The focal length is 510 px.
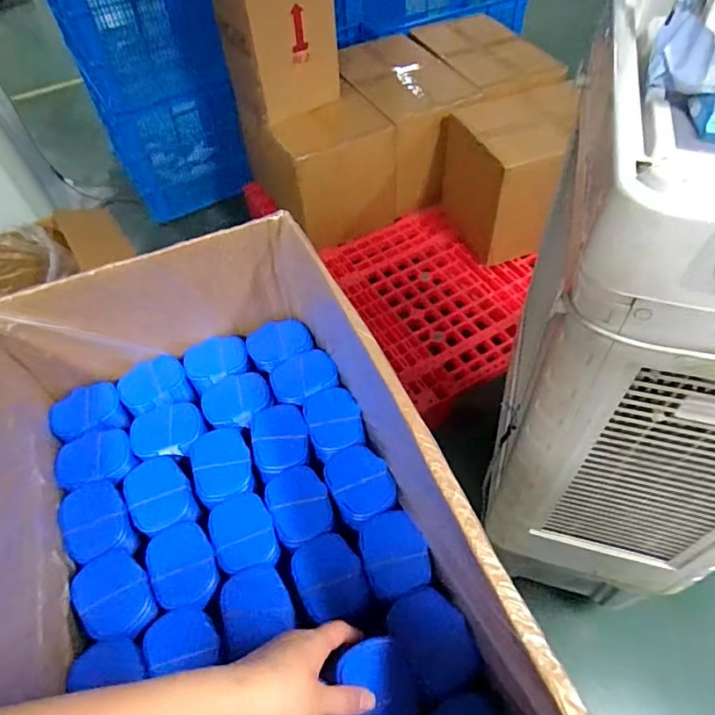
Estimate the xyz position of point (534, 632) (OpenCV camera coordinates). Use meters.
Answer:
(0.109, 0.169, 0.316)

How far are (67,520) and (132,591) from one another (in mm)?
109

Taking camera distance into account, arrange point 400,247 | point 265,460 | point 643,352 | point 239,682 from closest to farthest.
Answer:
point 239,682 < point 643,352 < point 265,460 < point 400,247

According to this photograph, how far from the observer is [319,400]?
0.621 m

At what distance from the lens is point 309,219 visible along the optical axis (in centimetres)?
162.2

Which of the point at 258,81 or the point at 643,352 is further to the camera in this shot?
the point at 258,81

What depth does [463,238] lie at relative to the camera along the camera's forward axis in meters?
1.749

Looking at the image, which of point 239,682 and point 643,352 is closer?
point 239,682

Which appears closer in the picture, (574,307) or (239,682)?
(239,682)

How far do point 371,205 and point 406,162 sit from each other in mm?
180

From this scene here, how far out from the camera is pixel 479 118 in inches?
66.25

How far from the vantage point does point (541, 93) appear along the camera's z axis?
1.650 meters

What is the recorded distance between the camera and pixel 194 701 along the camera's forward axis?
329 mm

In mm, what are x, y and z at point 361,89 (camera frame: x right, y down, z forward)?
(13, -887, 1701)

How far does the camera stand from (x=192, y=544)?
53.4 cm

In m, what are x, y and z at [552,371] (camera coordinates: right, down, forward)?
(0.228, 0.016, 0.603)

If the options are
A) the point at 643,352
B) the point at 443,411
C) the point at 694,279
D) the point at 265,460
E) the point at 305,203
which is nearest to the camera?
the point at 694,279

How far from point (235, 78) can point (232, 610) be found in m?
1.609

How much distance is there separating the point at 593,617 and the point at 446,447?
50.6 cm

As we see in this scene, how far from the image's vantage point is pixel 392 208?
71.16 inches

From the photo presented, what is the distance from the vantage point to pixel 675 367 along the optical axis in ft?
1.666

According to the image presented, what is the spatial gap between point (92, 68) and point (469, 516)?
209.1cm

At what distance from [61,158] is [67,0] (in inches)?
24.12
